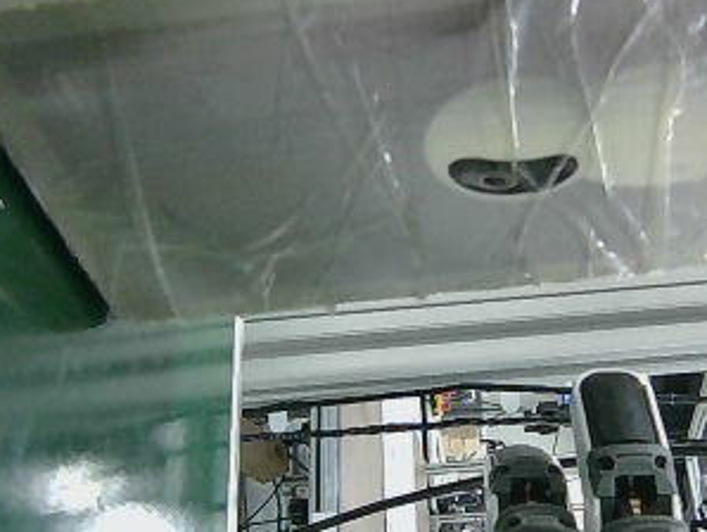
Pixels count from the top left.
The 3D distance between point x=648, y=302 and point x=309, y=366 comes to 6.2 inches.
Comparing point x=328, y=276 and point x=283, y=388, the smaller distance from the camera belongs to point x=328, y=276.
The Euclidean distance from point x=283, y=388 to point x=511, y=74 measures 14.4 inches.
Along the camera's viewing axis, point x=309, y=366 is 19.8 inches out.
